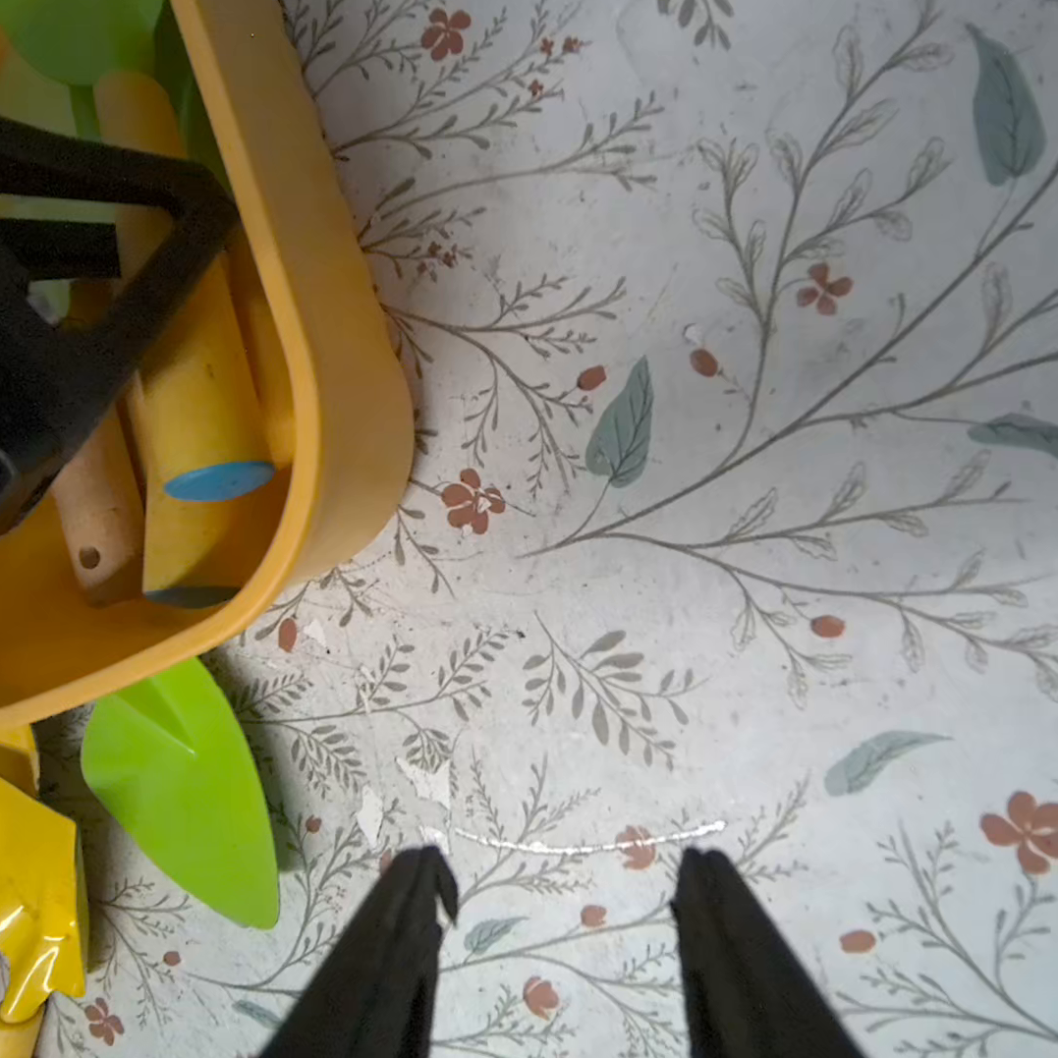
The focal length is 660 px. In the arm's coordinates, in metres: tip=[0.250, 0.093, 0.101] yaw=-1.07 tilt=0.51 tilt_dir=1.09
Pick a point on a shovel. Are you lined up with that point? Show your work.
Shovel: at (172, 775)
Going straight down, the gripper lands at: (670, 686)
Offset right in the image ~ -0.178 m
Offset up in the image ~ -0.048 m
Image right, in the arm's axes = (cos(yaw), sin(yaw)) = (cos(-1.07), sin(-1.07)) = (0.480, -0.877)
Image up, in the arm's axes = (-sin(yaw), cos(yaw)) = (0.877, 0.480)
Move = offset right * image right + offset up * image up = -0.178 * (0.480, -0.877) + (-0.048) * (0.877, 0.480) = (-0.128, 0.133) m
Target = tip + move = (0.250, 0.093) + (-0.128, 0.133) = (0.122, 0.226) m
Length of the move = sqrt((-0.128)**2 + 0.133**2) = 0.185 m
Lined up (within 0.02 m)? 0.185 >= 0.02, so no
